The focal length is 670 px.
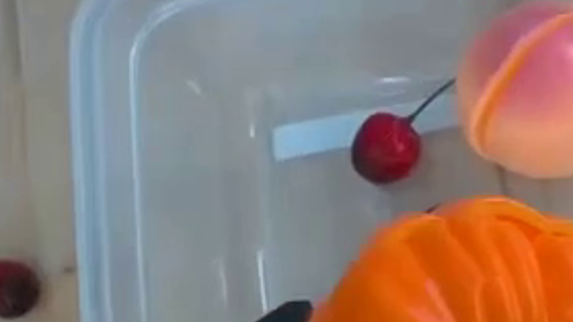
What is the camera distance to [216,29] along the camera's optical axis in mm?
216

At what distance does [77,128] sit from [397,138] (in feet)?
0.296

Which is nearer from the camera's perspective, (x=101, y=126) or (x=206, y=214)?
(x=101, y=126)

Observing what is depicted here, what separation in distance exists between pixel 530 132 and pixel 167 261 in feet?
0.455

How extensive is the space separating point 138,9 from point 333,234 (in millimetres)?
92

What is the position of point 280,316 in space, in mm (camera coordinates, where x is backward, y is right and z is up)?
(-100, -1, -23)

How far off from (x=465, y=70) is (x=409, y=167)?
0.038 meters

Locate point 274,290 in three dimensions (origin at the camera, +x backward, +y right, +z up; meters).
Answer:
(-0.235, -0.003, -0.045)

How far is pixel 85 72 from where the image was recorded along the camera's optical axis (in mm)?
195

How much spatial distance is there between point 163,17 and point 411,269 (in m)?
0.144

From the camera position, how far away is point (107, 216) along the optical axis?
18.7 cm

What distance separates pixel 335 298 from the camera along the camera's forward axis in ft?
0.282

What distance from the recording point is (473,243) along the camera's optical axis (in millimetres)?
83

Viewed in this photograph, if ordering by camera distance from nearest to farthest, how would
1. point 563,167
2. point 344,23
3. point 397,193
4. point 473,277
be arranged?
point 473,277 < point 563,167 < point 397,193 < point 344,23

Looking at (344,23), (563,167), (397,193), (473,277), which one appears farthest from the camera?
(344,23)

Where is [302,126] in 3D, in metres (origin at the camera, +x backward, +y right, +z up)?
(-0.242, 0.007, 0.012)

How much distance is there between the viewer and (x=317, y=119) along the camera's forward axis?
9.47 inches

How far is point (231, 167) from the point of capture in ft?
0.816

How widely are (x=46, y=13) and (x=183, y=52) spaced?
9.5 cm

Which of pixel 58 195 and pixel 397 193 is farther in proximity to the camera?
pixel 58 195

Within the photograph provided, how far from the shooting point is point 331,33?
246mm

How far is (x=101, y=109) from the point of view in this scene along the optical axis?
194 mm

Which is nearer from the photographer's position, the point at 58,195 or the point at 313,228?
the point at 313,228
